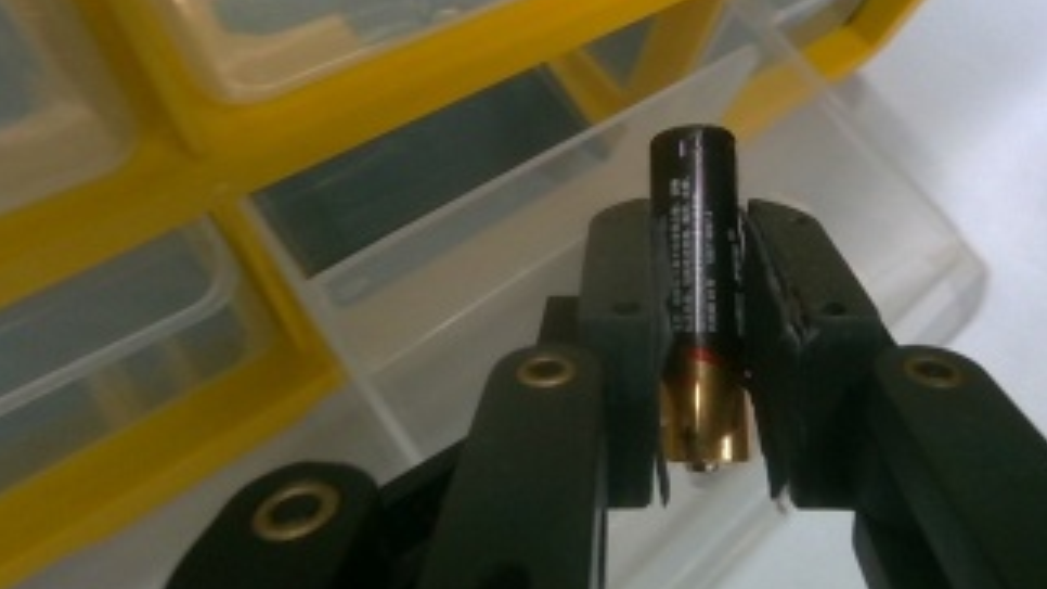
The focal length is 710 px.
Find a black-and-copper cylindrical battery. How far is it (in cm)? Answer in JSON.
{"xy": [694, 209], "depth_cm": 10.6}
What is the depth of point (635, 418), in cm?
7.8
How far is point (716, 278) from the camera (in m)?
0.10
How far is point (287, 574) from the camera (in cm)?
5.1
